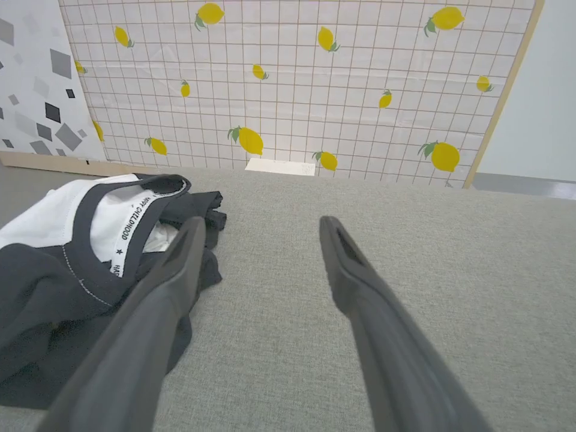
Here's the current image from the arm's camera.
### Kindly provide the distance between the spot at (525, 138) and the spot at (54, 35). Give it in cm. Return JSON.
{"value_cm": 156.5}

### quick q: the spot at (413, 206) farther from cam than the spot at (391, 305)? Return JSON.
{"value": true}

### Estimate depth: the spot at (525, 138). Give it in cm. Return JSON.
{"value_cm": 105.2}

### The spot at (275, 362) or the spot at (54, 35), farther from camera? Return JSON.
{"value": "spot at (54, 35)"}

